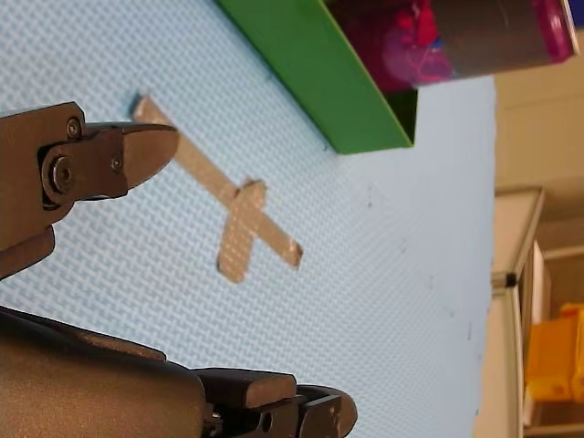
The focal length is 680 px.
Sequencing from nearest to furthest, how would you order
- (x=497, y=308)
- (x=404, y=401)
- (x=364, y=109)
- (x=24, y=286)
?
(x=24, y=286), (x=364, y=109), (x=404, y=401), (x=497, y=308)

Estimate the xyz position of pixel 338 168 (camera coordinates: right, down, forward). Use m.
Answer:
(0.051, -0.015, 0.450)

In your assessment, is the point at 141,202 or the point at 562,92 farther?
the point at 562,92

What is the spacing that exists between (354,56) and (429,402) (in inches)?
13.49

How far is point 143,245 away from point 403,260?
11.19 inches

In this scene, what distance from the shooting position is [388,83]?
1.331 ft

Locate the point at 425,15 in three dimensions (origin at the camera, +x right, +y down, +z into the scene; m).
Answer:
(0.092, -0.099, 0.358)

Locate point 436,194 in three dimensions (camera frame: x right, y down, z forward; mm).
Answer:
(160, 4, 603)

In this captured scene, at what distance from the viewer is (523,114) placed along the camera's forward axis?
81.21 inches

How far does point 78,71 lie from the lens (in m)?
0.273

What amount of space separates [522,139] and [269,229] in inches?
72.87

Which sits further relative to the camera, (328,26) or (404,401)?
(404,401)

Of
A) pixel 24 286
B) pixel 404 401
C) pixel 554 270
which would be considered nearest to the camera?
pixel 24 286

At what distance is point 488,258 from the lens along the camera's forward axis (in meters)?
0.719

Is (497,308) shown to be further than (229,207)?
Yes

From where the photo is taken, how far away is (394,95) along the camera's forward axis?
17.70 inches

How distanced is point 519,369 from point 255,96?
1392mm

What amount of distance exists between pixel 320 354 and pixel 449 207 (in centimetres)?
27.8

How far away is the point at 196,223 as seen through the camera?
327 millimetres

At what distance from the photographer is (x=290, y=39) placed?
1.199 feet

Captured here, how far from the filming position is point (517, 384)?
59.33 inches

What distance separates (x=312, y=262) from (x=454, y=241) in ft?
0.893

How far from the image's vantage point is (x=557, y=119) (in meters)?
2.007
